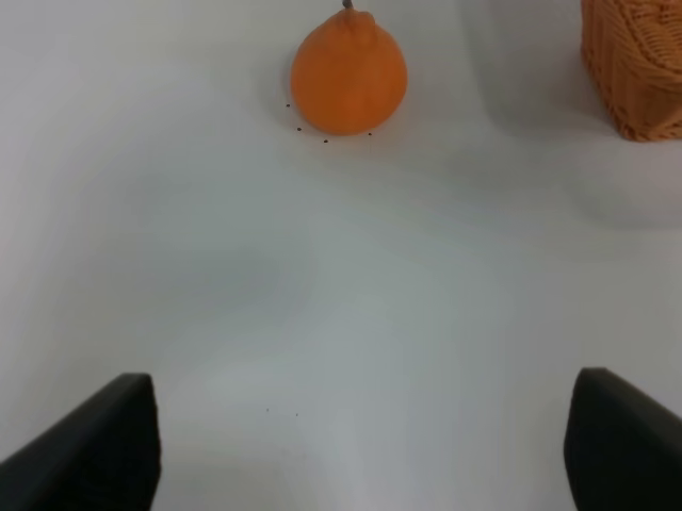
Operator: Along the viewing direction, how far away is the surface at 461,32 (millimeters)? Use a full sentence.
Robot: The range from the camera to the surface at 461,32 is 539 mm.
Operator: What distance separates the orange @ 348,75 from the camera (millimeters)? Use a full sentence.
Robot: The range from the camera to the orange @ 348,75 is 430 mm.
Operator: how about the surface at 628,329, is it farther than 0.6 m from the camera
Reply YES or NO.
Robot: NO
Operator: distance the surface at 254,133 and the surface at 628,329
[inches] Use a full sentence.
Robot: The real-world distance between the surface at 254,133 and the surface at 628,329 is approximately 11.3 in.
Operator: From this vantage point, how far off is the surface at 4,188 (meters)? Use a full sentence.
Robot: From the lens, the surface at 4,188 is about 0.454 m away.
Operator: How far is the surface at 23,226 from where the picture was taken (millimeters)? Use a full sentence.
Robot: Looking through the camera, the surface at 23,226 is about 436 mm away.
